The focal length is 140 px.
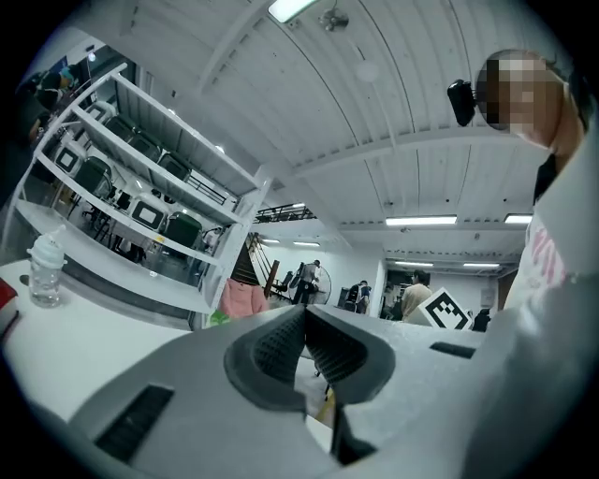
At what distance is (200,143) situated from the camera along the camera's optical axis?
902mm

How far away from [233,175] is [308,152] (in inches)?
49.01

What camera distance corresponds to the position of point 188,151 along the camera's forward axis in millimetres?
1040

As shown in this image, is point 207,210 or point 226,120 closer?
point 207,210

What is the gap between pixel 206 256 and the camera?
97.3 cm

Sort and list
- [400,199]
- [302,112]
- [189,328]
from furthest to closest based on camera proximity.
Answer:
[400,199] > [302,112] > [189,328]

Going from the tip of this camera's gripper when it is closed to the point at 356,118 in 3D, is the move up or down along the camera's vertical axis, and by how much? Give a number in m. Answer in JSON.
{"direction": "up", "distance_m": 1.414}

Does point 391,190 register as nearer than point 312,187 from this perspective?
Yes

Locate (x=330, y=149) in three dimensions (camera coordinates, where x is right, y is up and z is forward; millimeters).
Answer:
(399, 1248, 1808)

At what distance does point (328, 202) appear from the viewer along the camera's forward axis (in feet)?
9.961

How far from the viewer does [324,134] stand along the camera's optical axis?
161.9cm

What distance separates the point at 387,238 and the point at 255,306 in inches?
146.86

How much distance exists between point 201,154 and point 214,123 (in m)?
0.911

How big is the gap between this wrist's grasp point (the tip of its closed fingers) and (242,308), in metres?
1.753

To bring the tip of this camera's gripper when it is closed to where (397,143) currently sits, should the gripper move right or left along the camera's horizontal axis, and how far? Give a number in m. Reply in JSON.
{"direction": "right", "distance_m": 1.048}

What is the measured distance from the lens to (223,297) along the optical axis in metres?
1.254

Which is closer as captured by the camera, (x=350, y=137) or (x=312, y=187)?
(x=350, y=137)

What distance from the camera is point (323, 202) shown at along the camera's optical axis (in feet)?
10.162

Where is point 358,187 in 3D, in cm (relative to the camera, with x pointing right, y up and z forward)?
(99.2, 87.1, 233.4)

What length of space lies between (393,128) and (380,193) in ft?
3.908

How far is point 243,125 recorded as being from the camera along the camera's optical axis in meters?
1.672

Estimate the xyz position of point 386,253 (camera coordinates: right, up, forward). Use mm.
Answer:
(2984, -591, 4633)

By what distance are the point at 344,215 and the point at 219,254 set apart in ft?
9.153

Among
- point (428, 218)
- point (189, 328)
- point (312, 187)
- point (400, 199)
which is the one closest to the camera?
point (189, 328)

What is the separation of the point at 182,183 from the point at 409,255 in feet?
18.630

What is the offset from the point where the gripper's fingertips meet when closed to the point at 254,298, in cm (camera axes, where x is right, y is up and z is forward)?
(-63.1, -74.6, 156.3)

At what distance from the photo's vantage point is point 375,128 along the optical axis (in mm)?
1308
